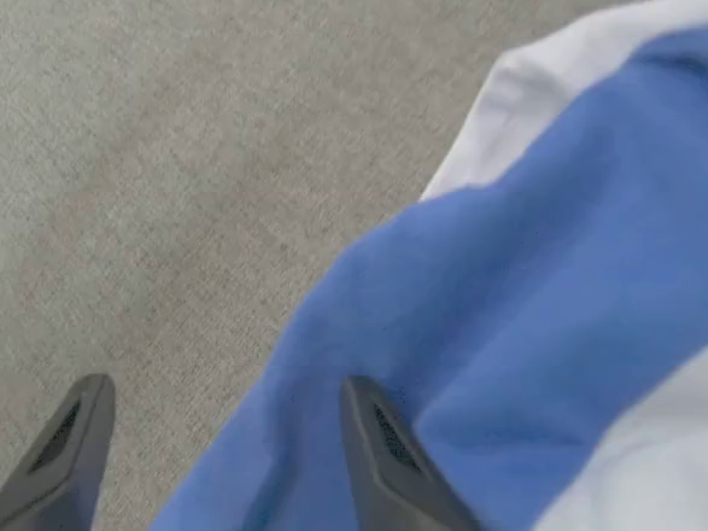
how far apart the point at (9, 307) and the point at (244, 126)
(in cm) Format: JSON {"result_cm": 9.7}
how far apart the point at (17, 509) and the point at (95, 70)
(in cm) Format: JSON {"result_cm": 18.9}
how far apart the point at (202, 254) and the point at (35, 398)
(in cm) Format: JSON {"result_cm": 6.6}
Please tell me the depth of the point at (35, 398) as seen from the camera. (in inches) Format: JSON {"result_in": 6.3}
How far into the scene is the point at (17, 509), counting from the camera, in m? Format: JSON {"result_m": 0.068}
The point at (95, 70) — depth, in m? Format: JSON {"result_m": 0.215}
